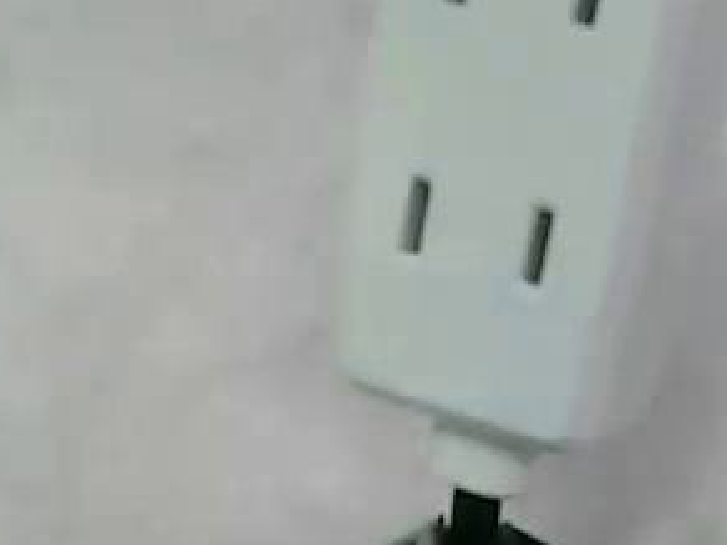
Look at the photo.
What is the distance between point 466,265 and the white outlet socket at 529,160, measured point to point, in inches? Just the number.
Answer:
0.5
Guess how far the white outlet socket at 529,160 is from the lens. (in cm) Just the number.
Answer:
12.0
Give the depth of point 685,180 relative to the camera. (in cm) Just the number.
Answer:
12.1
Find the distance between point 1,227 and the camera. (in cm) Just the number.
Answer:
14.9
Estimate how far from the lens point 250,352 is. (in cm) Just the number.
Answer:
14.5
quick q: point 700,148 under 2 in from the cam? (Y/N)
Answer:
N
